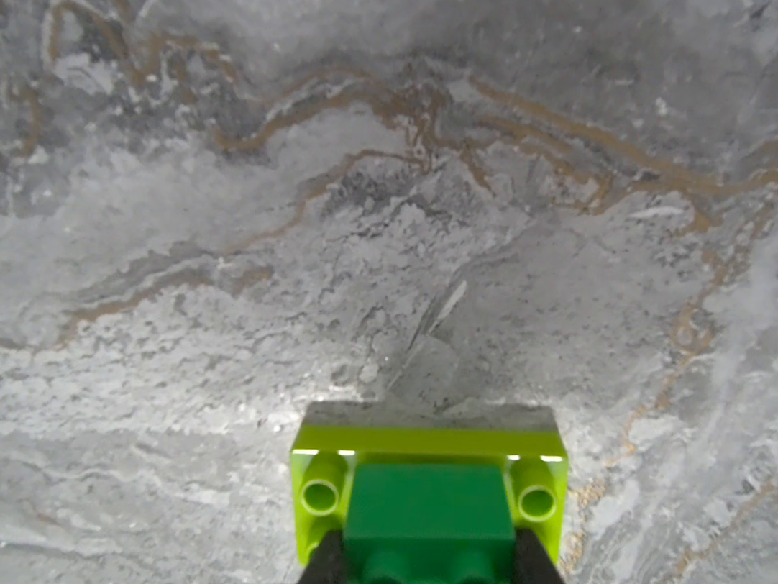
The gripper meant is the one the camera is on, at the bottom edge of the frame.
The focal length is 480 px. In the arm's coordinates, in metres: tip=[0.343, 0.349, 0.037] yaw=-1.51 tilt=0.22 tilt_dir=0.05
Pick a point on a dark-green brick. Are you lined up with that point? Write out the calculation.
Dark-green brick: pixel (428, 502)
Spot straight below the gripper: (436, 559)
Gap right in the picture ≈ -0.002 m
Gap up in the picture ≈ 0.012 m
Picture right, in the arm's axes = (cos(yaw), sin(yaw)) = (cos(-1.51), sin(-1.51)) = (0.061, -0.998)
Picture up, in the arm's axes = (-sin(yaw), cos(yaw)) = (0.998, 0.061)
Move = gap right × picture right + gap up × picture up = -0.002 × (0.061, -0.998) + 0.012 × (0.998, 0.061) = (0.012, 0.003) m
Target = tip + move = (0.343, 0.349) + (0.012, 0.003) = (0.355, 0.352) m
Distance to move = √(0.012² + 0.003²) = 0.012 m
Lined up (within 0.02 m)? 0.012 < 0.02, so yes
